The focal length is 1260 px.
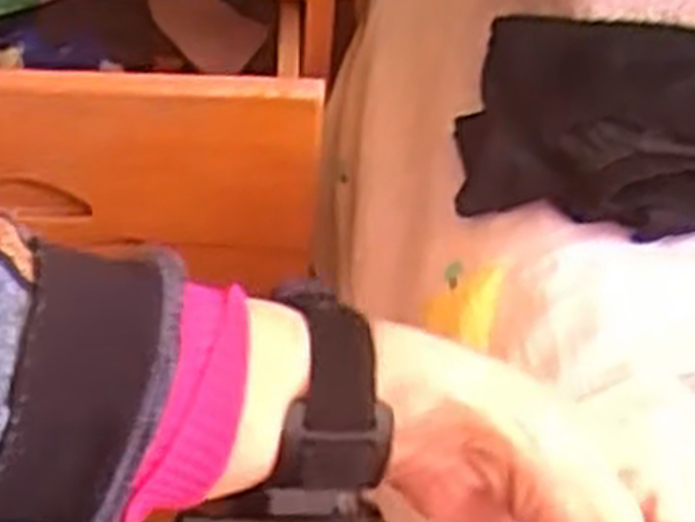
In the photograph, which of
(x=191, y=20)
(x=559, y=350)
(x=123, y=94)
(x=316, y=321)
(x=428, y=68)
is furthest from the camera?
(x=191, y=20)

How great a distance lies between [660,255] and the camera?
658 millimetres

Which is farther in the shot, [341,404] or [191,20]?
[191,20]

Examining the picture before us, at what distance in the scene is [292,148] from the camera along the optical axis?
72.5 centimetres

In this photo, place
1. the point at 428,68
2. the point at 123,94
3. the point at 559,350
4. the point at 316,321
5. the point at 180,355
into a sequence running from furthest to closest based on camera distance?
the point at 428,68, the point at 123,94, the point at 559,350, the point at 316,321, the point at 180,355

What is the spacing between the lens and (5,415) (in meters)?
0.32

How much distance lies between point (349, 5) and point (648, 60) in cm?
20.9

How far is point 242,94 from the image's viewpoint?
0.70 m

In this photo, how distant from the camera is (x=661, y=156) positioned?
2.154ft

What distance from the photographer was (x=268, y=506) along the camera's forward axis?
1.317 feet

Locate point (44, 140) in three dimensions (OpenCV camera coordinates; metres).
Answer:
(-0.174, -0.069, 0.711)

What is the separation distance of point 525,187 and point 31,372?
39.1 centimetres

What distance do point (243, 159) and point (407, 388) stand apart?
37.3cm

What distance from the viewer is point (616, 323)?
2.042 feet

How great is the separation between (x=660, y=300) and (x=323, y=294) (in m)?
0.29

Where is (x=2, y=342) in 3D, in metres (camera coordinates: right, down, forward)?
(-0.089, 0.021, 0.320)

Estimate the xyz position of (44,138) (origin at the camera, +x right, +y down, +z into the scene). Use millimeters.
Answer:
(-174, -70, 711)

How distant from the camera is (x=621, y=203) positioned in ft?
2.10

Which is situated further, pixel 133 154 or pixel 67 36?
pixel 67 36

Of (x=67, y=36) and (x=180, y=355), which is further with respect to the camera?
(x=67, y=36)

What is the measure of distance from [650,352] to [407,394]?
0.26 metres

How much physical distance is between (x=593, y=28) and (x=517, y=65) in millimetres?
47

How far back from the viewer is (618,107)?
664mm
